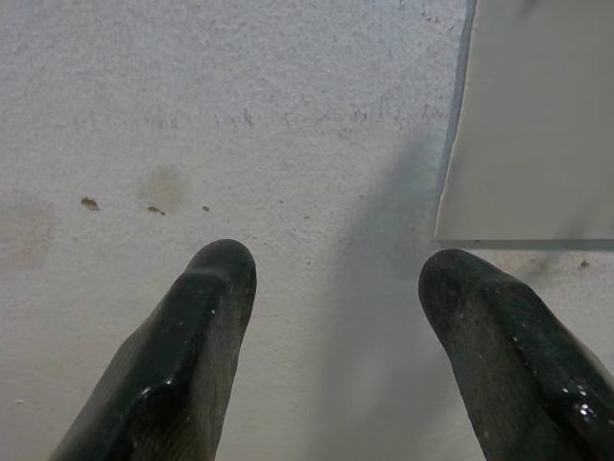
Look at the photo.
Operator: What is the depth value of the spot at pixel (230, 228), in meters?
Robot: 0.217m
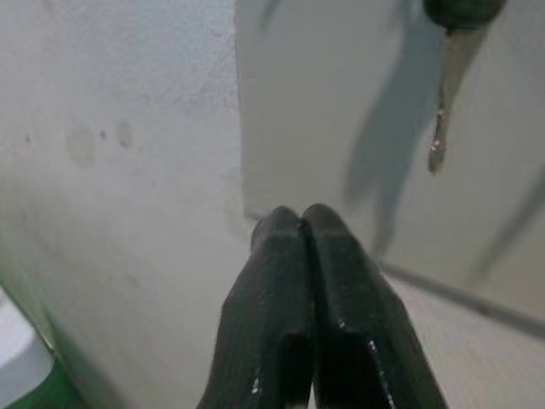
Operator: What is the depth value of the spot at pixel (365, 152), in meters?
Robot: 0.172m
